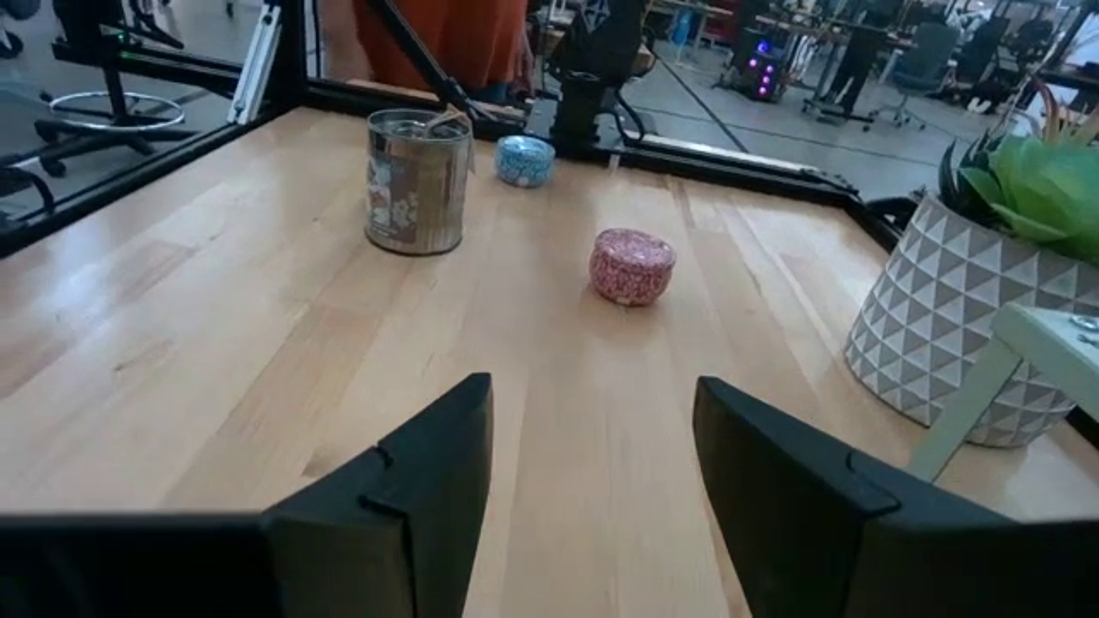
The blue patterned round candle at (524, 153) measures 61mm across.
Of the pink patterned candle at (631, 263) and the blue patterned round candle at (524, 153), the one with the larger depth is the blue patterned round candle.
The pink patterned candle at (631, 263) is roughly 59mm across.
